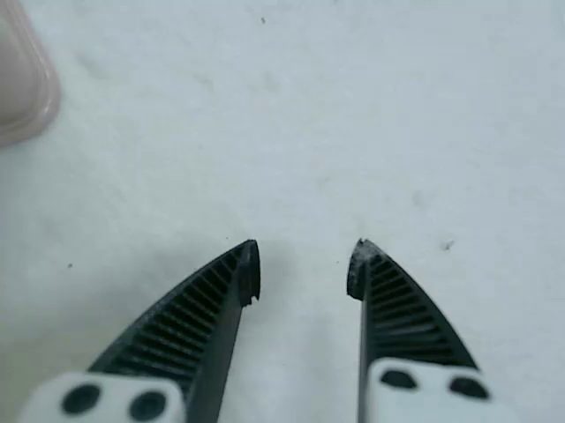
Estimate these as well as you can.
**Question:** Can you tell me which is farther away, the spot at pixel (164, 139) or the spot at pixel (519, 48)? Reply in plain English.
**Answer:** Probably the spot at pixel (519, 48).

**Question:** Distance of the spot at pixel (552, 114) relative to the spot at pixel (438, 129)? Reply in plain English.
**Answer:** approx 2.9 inches

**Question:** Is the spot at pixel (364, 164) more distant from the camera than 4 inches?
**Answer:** yes

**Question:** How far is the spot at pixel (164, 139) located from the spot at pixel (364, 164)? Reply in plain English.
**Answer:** I'd say 3.6 inches.

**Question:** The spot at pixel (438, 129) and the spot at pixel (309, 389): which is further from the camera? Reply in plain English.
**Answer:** The more distant is the spot at pixel (438, 129).

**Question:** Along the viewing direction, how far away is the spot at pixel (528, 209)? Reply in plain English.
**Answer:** Estimated at 8.3 inches.

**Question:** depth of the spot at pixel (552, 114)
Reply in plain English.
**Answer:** That's 8.8 inches.

